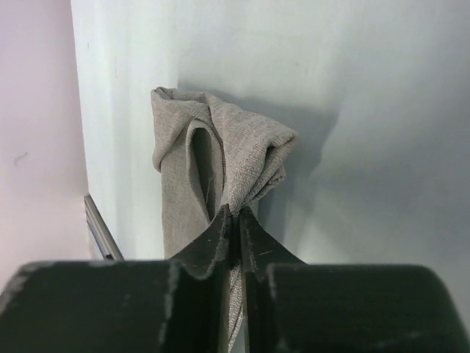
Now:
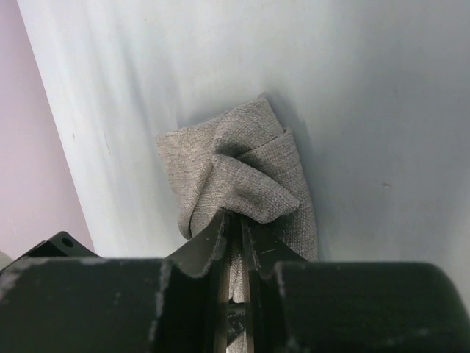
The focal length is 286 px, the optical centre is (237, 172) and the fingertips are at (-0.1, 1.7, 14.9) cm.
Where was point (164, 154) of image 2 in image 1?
[156, 108]
